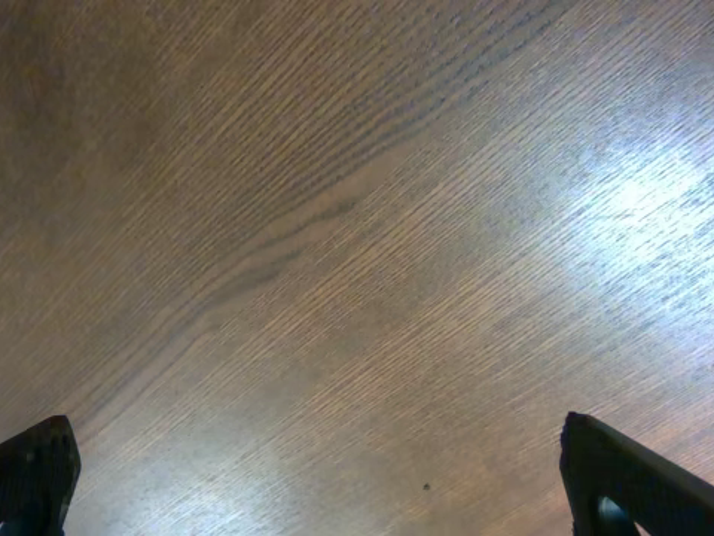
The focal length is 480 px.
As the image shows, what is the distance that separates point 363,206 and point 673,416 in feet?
0.713

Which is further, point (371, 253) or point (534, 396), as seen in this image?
point (534, 396)

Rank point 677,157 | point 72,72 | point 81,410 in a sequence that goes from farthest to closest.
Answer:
point 81,410 → point 677,157 → point 72,72

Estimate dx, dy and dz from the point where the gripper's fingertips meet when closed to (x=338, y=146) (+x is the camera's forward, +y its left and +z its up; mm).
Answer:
(122, -1, 89)

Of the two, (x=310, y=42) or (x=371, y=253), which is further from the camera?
(x=371, y=253)

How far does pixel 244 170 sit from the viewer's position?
218mm

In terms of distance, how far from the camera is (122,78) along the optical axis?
19.9 cm

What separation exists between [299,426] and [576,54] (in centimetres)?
23.2

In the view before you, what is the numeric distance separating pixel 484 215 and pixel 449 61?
0.071m

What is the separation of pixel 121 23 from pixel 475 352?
230 millimetres

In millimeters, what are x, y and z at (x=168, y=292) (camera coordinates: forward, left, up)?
(242, 98, -13)

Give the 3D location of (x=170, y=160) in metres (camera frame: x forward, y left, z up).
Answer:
(0.214, 0.086, 0.050)

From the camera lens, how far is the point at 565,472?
0.095m

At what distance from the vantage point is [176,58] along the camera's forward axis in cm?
19.7

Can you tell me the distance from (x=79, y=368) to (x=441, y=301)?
0.204 m

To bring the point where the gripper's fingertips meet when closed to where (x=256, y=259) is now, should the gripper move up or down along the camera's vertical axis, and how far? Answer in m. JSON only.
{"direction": "up", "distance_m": 0.039}

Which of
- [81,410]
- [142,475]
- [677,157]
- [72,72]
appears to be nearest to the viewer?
[72,72]

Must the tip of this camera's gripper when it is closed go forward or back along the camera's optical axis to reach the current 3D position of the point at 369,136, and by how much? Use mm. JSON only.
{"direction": "forward", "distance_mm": 121}

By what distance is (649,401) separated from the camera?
286 millimetres

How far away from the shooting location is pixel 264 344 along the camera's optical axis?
0.258 metres

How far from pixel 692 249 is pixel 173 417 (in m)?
0.287

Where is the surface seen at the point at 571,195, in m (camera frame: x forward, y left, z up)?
(0.233, -0.098, 0.033)

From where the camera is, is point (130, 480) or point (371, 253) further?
point (130, 480)

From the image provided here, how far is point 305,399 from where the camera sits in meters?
0.274

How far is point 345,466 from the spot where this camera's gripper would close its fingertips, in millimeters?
220

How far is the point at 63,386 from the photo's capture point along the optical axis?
0.864 ft

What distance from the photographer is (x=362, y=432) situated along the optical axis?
286 mm
